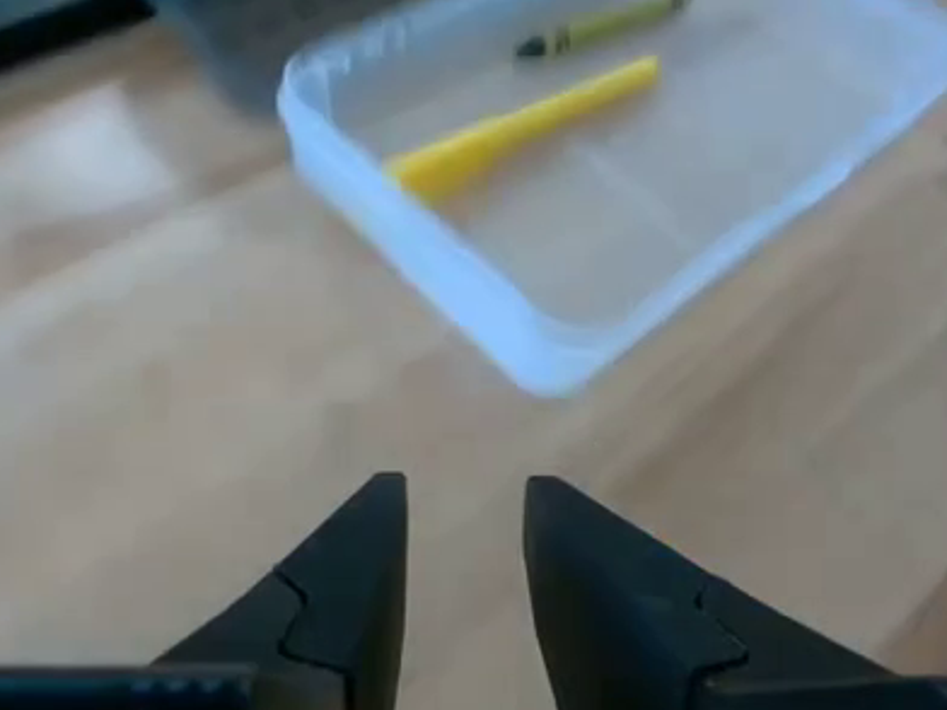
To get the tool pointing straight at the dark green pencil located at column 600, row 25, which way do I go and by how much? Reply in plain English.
Move 6.5 cm right and 8.2 cm up to align with the dark green pencil located at column 600, row 25.
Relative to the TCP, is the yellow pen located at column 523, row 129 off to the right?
yep
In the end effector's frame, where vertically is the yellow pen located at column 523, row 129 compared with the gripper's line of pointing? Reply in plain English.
About 4.5 cm up.
